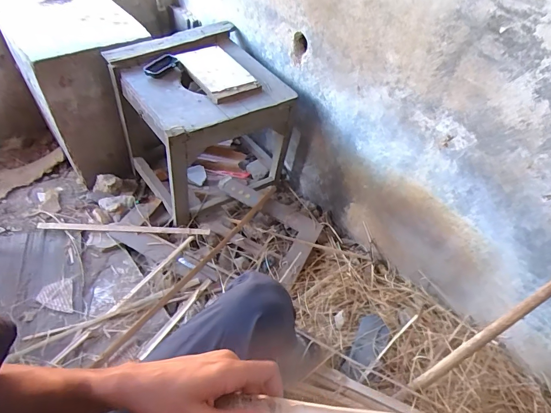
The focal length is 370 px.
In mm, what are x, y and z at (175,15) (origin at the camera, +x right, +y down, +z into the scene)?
(-415, -789, 1516)

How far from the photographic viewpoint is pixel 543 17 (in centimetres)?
61.6

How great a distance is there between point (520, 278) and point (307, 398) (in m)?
0.588

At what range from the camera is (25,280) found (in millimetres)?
1094

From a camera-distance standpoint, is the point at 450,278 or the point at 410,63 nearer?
the point at 410,63

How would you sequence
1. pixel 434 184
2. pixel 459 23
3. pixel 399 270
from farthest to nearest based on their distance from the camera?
pixel 399 270 > pixel 434 184 > pixel 459 23

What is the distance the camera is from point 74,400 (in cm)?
35.1

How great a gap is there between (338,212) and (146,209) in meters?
0.663

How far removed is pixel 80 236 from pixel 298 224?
70.4cm

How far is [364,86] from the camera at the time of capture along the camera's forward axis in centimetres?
98.3

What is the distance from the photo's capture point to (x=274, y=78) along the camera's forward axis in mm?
1183

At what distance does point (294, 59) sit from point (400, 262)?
723mm

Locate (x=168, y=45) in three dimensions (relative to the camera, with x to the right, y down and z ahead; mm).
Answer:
(-339, -510, 1164)

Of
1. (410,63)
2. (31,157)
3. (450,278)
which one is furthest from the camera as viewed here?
(31,157)

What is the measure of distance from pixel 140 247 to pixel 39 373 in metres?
0.773

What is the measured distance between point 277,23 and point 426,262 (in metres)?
0.866

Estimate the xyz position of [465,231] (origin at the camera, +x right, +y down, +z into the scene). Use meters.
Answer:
(0.480, 0.063, 0.926)

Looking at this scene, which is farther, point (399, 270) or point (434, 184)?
point (399, 270)

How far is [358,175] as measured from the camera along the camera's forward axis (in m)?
1.150

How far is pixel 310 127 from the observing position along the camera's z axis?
3.997 feet

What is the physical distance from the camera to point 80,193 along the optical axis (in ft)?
4.219

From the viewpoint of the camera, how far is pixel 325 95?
109.1 cm
